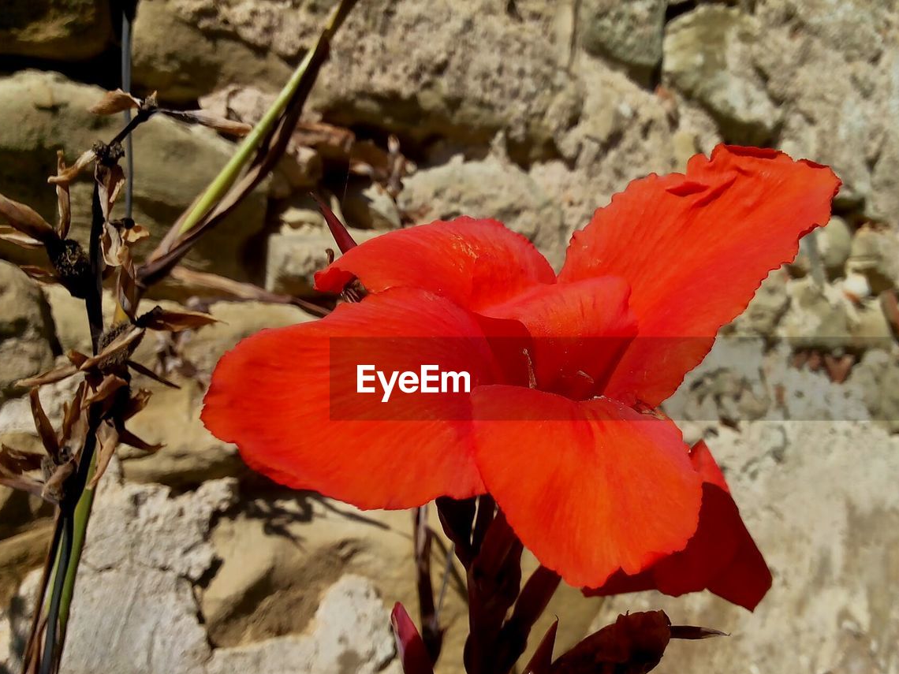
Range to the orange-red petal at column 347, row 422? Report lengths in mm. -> ~158 mm.
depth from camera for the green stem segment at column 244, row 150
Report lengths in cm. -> ~21.1 cm.
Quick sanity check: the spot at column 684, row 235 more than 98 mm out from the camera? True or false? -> True.
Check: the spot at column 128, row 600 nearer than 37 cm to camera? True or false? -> True.
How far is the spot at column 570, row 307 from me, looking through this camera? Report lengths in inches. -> ~7.2 in.
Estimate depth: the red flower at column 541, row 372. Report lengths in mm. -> ~188 mm.
